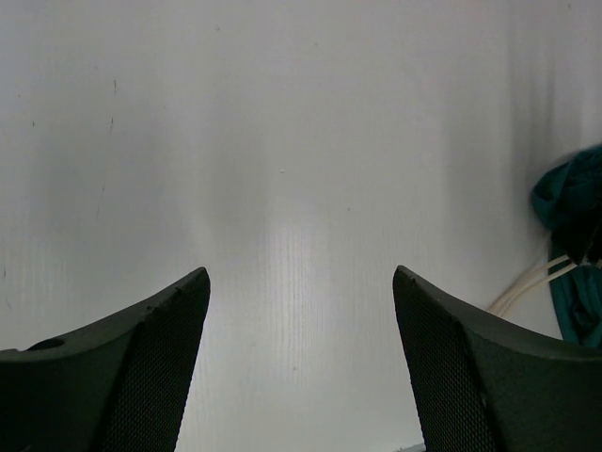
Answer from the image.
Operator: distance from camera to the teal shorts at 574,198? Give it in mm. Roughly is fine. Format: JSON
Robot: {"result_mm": 403}
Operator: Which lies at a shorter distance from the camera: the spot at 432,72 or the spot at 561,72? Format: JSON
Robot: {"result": "spot at 432,72"}
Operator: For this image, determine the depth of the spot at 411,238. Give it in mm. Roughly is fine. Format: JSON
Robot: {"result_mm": 342}
